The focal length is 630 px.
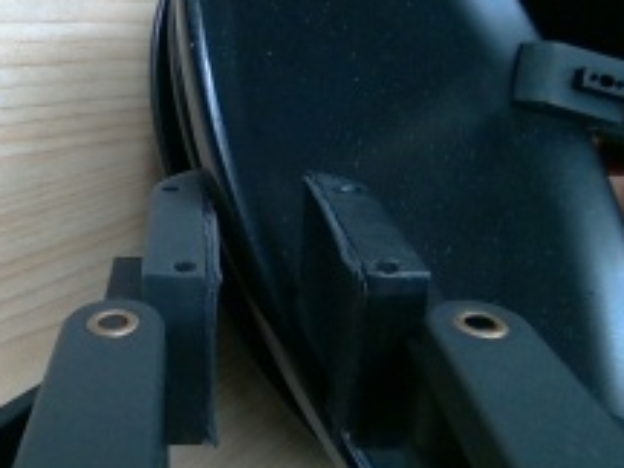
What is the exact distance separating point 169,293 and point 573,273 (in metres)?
0.194

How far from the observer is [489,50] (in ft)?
0.814

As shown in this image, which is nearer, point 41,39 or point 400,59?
point 41,39

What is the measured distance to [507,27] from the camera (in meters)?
0.254

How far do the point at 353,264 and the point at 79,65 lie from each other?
123 mm

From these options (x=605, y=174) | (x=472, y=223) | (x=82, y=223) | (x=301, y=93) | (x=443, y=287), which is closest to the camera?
(x=82, y=223)

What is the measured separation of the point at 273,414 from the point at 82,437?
122mm

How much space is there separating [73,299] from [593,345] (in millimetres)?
172

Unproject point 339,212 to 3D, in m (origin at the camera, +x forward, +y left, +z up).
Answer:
(0.094, -0.004, 0.003)

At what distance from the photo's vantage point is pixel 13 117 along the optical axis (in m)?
0.146

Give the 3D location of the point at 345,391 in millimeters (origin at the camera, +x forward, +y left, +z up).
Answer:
(85, -4, -20)

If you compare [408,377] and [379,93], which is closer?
[408,377]

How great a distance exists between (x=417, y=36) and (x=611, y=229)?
10.1 cm

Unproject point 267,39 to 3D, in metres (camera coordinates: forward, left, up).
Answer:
(0.169, 0.012, 0.053)

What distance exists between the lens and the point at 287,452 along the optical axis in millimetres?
171

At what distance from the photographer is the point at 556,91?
24.2cm

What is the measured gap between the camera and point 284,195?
149 mm

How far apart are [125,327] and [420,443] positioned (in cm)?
3.7

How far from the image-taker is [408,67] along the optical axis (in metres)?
0.217

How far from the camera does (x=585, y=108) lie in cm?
24.4

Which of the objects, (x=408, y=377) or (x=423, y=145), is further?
(x=423, y=145)

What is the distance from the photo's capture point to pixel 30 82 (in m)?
0.153

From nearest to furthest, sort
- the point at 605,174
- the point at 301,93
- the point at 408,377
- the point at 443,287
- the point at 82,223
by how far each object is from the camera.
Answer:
the point at 408,377, the point at 82,223, the point at 301,93, the point at 443,287, the point at 605,174
